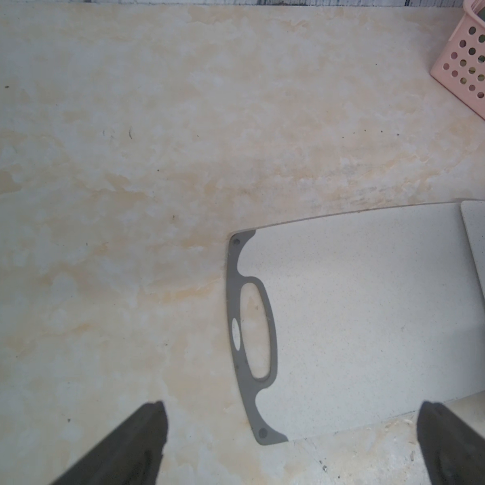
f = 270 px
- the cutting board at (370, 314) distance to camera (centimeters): 29
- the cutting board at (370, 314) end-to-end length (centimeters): 29
